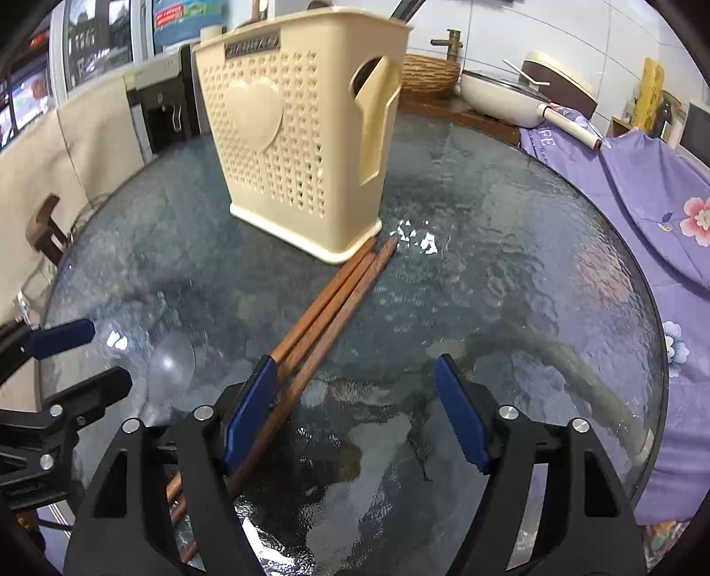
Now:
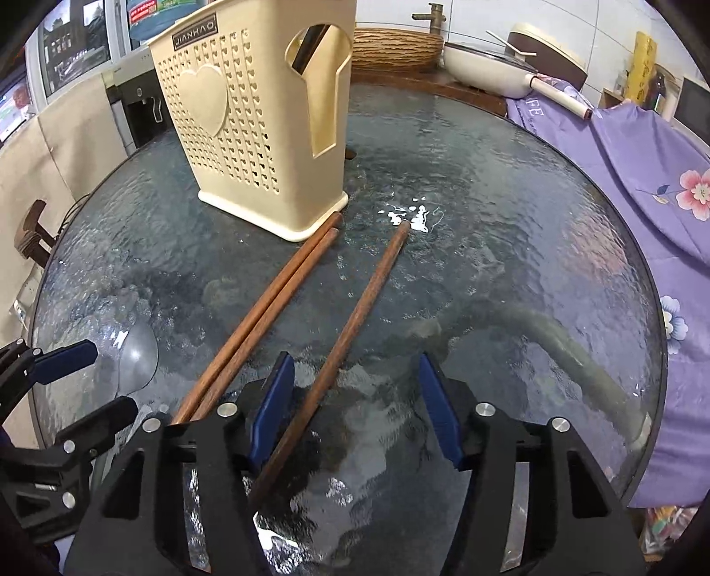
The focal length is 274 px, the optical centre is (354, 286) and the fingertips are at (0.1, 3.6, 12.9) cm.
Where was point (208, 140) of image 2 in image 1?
[252, 155]
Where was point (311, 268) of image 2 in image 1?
[351, 291]
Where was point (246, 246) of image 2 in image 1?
[281, 264]
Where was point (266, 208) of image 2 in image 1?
[306, 228]
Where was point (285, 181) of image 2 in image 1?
[332, 205]
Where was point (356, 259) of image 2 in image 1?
[391, 284]
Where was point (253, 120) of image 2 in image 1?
[307, 141]
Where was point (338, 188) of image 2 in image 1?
[374, 213]
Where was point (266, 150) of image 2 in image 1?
[317, 172]
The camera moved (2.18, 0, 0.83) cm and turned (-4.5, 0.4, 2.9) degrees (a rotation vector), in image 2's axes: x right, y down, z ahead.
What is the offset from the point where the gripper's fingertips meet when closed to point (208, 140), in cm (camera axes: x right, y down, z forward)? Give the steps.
Same point in image 1: (252, 155)
Lens distortion: too large to triangulate
Estimated depth ≈ 14.4 cm
Right of the camera ≈ -9.7 cm
Down from the camera ≈ -9.7 cm
From the fingertips = (right, down, depth) - fingertips = (-9.7, -9.7, 14.4) - (0.1, 3.6, 12.9) = (-9.8, -13.3, 1.5) cm
Between the fingers? no
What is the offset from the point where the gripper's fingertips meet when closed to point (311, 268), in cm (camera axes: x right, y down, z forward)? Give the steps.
Same point in image 1: (351, 291)
Lens distortion: small
With the camera's turn undone = (351, 291) rotated by (4.5, -0.4, -2.9) degrees = (349, 270)
Shift in x = 349 - 311 = 38 px
Pixels from centre = 349 - 354 = -5 px
Depth = (focal length × move right - pixels from centre × move ahead) / shift = (274 × 2.18 - (-5) × 0.83) / 38 = (597.32 - (-4.15)) / 38 = 601.47 / 38 = 15.8 cm
Right of the camera = (x - centre x) × depth / focal length = (311 - 354) × 15.8 / 274 = -2.5 cm
Down from the camera = (y - centre y) × depth / focal length = (268 - 286) × 15.8 / 274 = -1.0 cm
From the fingertips = (right, down, depth) - fingertips = (-2.5, -1.0, 15.8) - (0.1, 3.6, 12.9) = (-2.6, -4.6, 2.9) cm
Between the fingers? no
